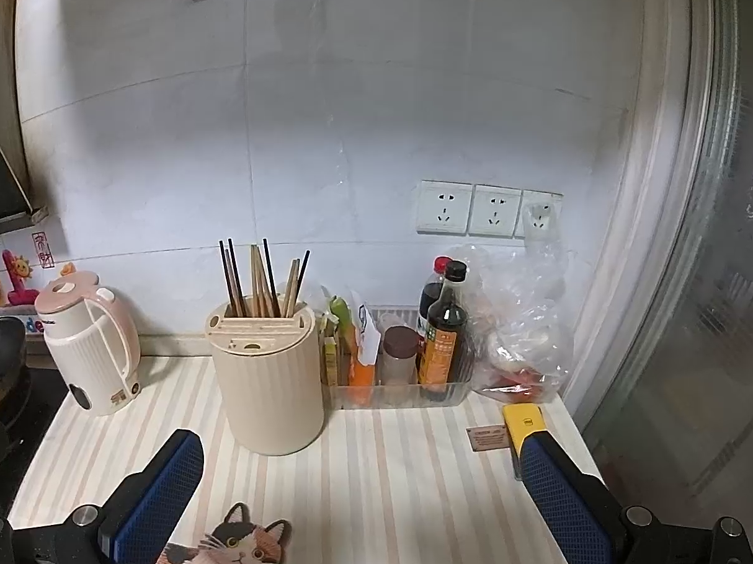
Query: Set the gripper width for the cream holder: how wide is it?
Result: 5.5 inches
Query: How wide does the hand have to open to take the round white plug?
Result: No round white plug in this image
